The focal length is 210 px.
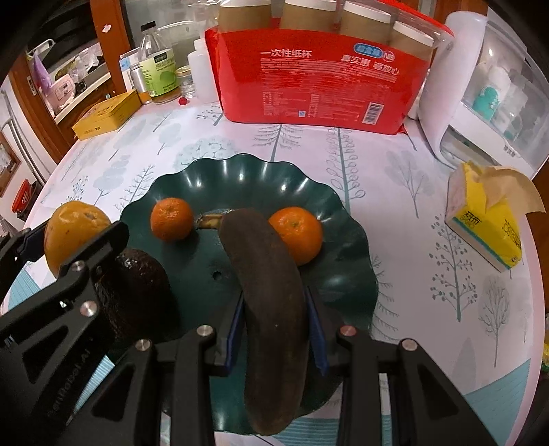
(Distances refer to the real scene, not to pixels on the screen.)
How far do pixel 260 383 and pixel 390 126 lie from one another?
345mm

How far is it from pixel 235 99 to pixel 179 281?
0.23 m

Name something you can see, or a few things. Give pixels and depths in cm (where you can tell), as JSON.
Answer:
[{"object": "dark bumpy avocado", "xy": [144, 284], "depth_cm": 11.6}, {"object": "dark green wavy-rimmed plate", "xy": [347, 219], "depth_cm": 16.8}, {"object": "yellow tissue box", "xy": [487, 219]}, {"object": "white plastic cabinet", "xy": [480, 82]}]

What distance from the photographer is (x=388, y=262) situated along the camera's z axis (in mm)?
177

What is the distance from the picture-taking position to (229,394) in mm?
118

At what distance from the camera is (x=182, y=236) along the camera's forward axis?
0.17 m

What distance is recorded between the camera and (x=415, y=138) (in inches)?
10.76

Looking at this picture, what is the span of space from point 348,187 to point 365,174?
3.5 centimetres

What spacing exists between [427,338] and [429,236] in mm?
111

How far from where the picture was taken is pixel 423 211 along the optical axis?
20.4 centimetres

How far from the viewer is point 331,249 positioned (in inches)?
6.55

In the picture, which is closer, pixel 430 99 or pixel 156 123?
pixel 430 99

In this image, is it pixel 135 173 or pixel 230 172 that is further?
pixel 135 173

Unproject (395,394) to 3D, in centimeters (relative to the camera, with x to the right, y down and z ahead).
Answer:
(4.5, 6.0, 5.2)

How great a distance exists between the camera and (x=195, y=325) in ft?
0.48

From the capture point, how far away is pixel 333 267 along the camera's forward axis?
0.529 ft

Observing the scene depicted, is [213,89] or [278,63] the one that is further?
[213,89]

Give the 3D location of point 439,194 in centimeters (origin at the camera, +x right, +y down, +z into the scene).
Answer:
(22.3, -5.7, 21.7)
